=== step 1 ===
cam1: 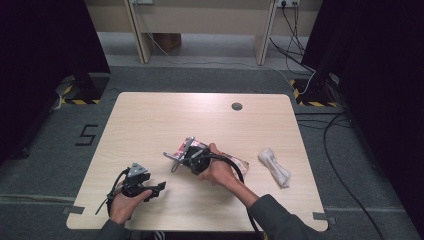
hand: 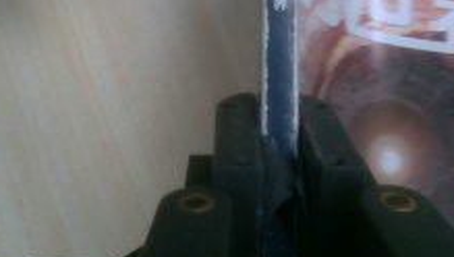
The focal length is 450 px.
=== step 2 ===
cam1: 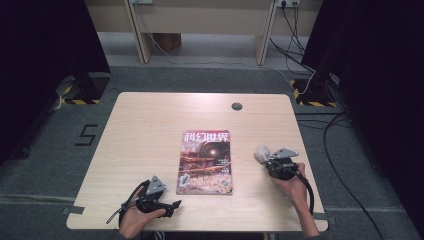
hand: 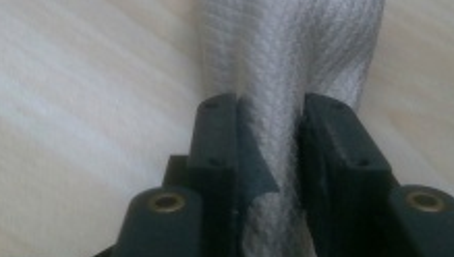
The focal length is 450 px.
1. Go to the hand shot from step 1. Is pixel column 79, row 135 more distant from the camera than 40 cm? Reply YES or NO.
NO.
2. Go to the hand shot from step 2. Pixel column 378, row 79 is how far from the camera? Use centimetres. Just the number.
14.4
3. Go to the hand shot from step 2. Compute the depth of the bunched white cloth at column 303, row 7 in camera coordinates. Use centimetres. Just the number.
10.4
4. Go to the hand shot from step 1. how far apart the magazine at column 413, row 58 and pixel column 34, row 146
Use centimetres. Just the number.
15.2
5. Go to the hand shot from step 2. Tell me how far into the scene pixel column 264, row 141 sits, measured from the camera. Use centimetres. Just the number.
9.3
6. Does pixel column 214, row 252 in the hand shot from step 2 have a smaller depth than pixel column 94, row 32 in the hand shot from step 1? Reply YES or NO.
YES.
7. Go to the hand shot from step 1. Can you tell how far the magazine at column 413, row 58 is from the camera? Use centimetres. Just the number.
18.3
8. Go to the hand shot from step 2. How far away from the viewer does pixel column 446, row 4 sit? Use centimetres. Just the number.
16.0
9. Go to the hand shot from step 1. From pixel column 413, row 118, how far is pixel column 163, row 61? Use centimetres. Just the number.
10.2
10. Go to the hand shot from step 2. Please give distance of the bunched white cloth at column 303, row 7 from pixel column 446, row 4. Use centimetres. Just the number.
8.5
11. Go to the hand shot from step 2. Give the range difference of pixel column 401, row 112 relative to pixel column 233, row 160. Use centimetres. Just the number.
6.6
